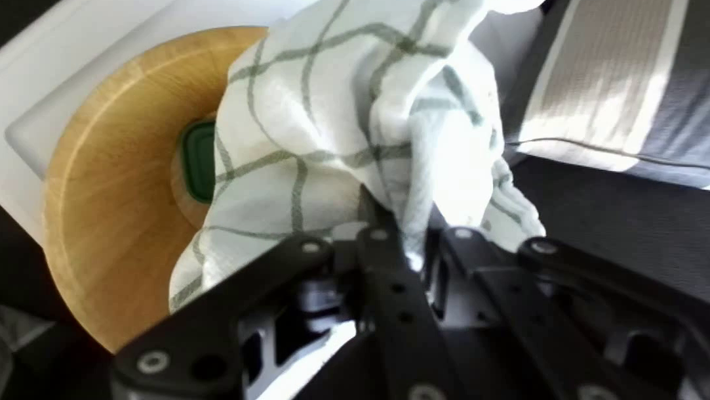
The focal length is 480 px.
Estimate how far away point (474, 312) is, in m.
0.103
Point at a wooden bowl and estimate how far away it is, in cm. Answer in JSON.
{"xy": [119, 230], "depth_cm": 42.6}
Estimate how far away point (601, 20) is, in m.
0.441
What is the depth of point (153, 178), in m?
0.476
